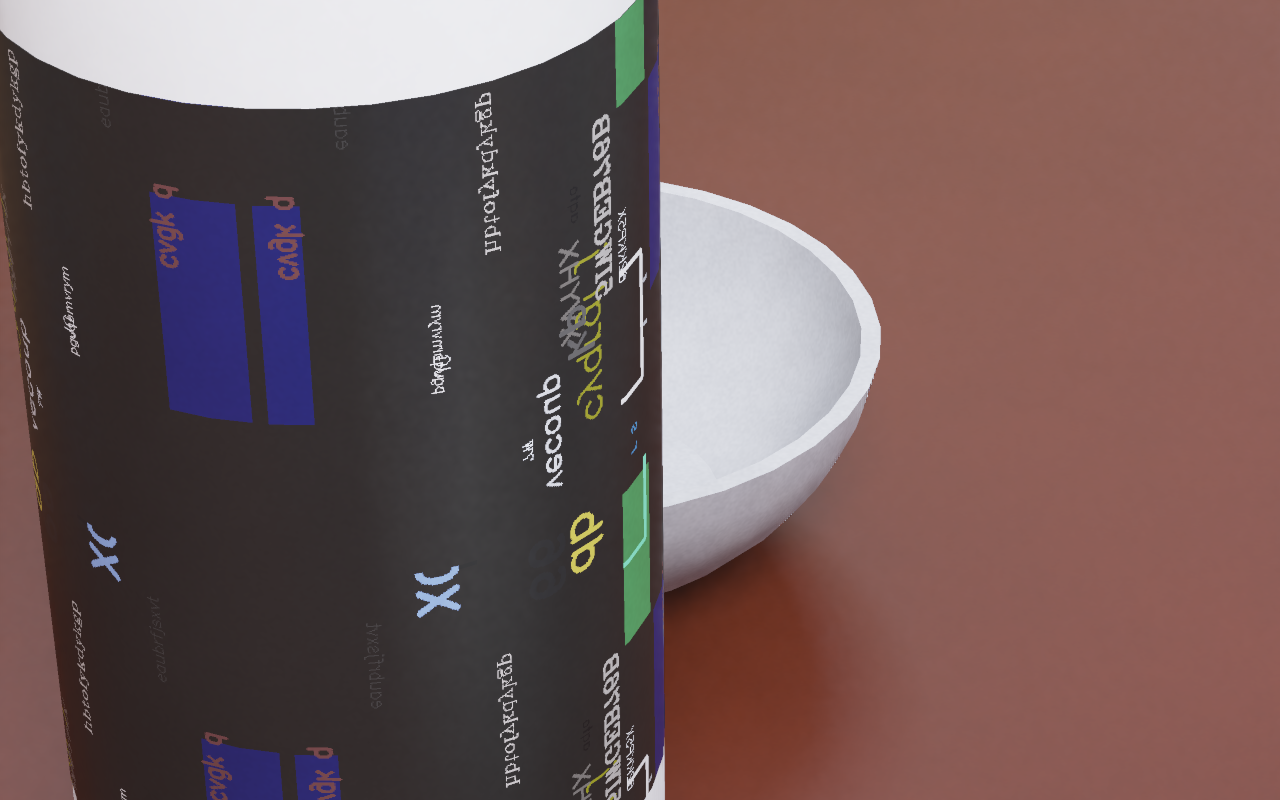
<question>I need to know: is the spot at (398, 510) over 900 millimeters from the camera? Return a boolean.</question>
<answer>false</answer>
<question>In this image, is the spot at (209, 439) over 280 millimeters away from the camera? Return a boolean.</question>
<answer>true</answer>
<question>How do the spot at (518, 671) and the spot at (677, 441) compare, which is closer to the camera? Reply in plain English.</question>
<answer>The spot at (518, 671), it seems.</answer>
<question>I'd like the distance from the camera to the spot at (606, 401). Answer in mm. Reply in plain English.</question>
<answer>Approximately 408 millimeters.</answer>
<question>How far into the scene is the spot at (1082, 462), counting from the camera (mm)? Reply in plain English.</question>
<answer>Maybe 585 millimeters.</answer>
<question>From the camera, how far is the spot at (1024, 187) (mm)? Reply in plain English.</question>
<answer>The depth is 664 millimeters.</answer>
<question>Not the pixel distance, the real one: how far is the spot at (1082, 462) from the spot at (518, 671) (mm)? Reply in plain English.</question>
<answer>Close to 192 millimeters.</answer>
